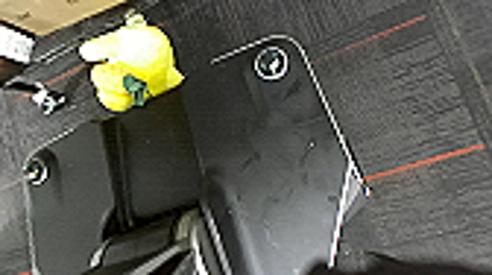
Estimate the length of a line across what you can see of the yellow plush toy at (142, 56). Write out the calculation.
Real span ≈ 20.1 cm
Edge pixels: (94, 82), (169, 42)
Span in the image = √((169 - 94)² + (82 - 42)²) = 85 px
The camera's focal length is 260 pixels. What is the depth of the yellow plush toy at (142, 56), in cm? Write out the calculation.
Distance from the camera = focal length · real span / span in the image = 260 · 20.1 / 85 = 61.5 cm
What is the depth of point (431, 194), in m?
0.614
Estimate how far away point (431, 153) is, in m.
0.615
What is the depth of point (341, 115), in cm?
67.1
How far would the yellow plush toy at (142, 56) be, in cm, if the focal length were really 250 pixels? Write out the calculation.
Distance from the camera = focal length · real span / span in the image = 250 · 20.1 / 85 = 59.1 cm
